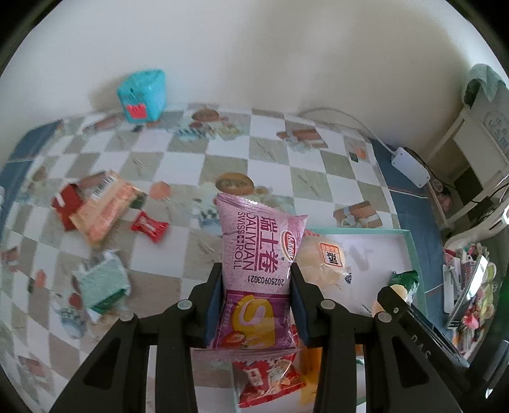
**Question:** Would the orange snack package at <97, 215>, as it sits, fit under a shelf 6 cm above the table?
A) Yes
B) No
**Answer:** A) Yes

